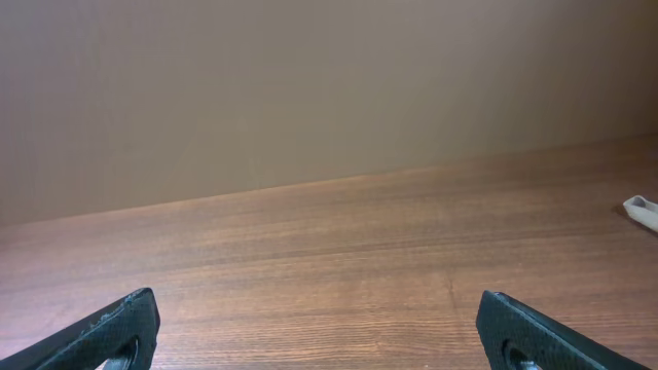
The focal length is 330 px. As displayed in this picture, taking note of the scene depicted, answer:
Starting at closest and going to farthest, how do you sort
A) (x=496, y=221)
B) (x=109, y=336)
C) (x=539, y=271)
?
(x=109, y=336), (x=539, y=271), (x=496, y=221)

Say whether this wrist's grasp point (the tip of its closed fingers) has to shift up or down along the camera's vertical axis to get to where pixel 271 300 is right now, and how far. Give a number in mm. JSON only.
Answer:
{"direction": "down", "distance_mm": 95}

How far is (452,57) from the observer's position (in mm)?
528

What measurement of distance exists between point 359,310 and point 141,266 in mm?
338

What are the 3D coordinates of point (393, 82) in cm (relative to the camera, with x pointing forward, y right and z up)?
(55.2, 11.2, 16.8)

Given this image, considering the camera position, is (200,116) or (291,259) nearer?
(291,259)

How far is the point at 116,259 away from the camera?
516mm

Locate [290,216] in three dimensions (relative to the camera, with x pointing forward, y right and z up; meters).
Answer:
(0.533, -0.056, -0.052)

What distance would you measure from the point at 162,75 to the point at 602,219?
673mm

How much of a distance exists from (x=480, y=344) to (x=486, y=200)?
0.794 ft

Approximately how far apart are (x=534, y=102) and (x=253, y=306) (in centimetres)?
53.8

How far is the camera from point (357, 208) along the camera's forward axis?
0.517 metres

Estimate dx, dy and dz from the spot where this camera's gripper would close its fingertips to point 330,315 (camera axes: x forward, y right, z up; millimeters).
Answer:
(239, 5, -97)

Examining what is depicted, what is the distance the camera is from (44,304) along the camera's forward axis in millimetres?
442

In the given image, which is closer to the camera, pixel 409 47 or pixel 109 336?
pixel 109 336

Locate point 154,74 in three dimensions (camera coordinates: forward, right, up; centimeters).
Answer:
(57.2, -29.5, 18.9)

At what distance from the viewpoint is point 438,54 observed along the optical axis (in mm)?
528

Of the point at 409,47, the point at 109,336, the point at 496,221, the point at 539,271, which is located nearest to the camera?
the point at 109,336

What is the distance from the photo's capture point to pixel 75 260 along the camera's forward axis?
1.764ft

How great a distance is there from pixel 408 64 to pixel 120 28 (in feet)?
1.556

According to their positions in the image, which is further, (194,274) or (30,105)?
(30,105)

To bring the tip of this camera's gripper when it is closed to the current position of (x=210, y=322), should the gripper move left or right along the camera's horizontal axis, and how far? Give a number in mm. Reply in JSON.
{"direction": "left", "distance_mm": 124}

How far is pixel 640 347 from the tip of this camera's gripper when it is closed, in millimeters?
295

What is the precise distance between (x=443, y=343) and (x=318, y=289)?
0.142 metres

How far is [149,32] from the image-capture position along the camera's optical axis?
541 millimetres

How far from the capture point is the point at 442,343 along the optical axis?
0.927 feet

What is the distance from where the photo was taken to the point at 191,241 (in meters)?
0.524
